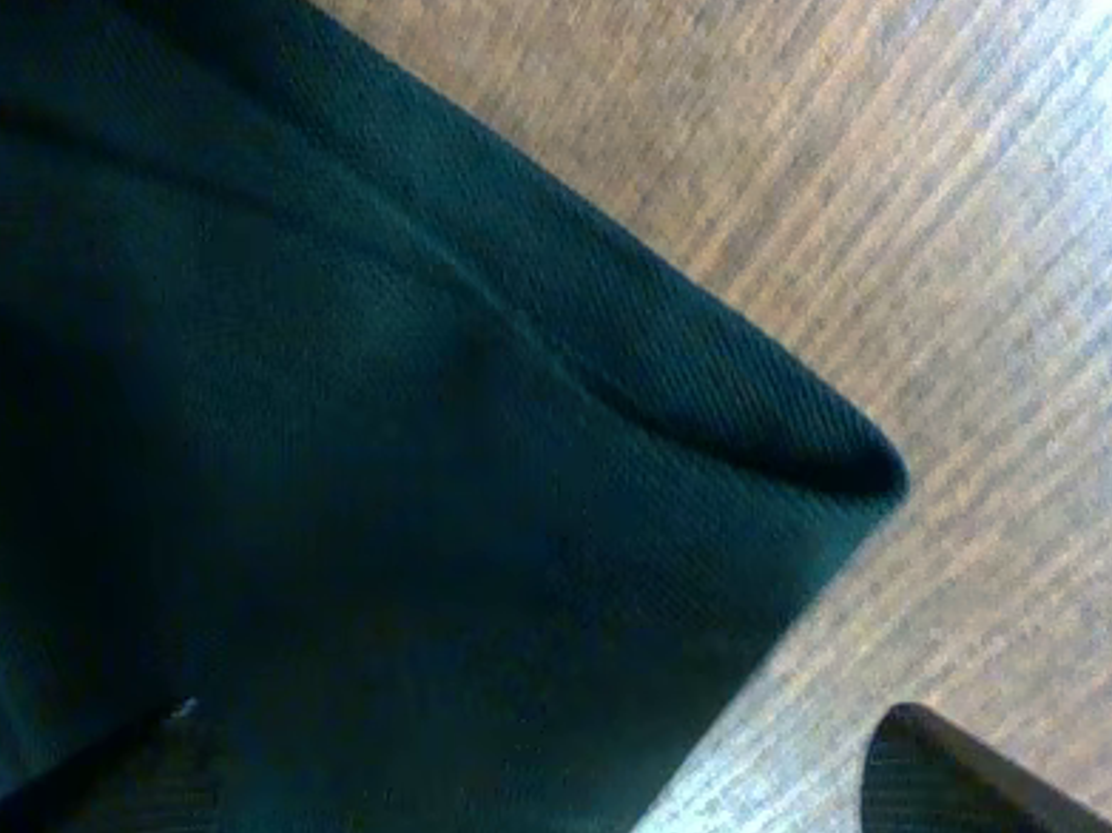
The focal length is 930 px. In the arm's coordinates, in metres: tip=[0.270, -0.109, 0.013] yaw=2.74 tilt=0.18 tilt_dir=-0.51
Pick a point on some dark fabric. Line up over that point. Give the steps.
Dark fabric: pixel (177, 393)
Going straight down, the gripper lands at: (570, 621)
Gap right in the picture ≈ -0.048 m
Gap up in the picture ≈ 0.027 m
Picture right, in the arm's axes = (cos(yaw), sin(yaw)) = (cos(2.74), sin(2.74)) = (-0.920, 0.391)
Picture up, in the arm's axes = (-sin(yaw), cos(yaw)) = (-0.391, -0.920)
Move = gap right * picture right + gap up * picture up = -0.048 * (-0.920, 0.391) + 0.027 * (-0.391, -0.920) = (0.034, -0.044) m
Goal = tip + move = (0.270, -0.109) + (0.034, -0.044) = (0.304, -0.153) m
Distance to move = sqrt(0.034^2 + (-0.044)^2) = 0.056 m
Lined up before the move (within 0.02 m)? 0.056 >= 0.02, so no
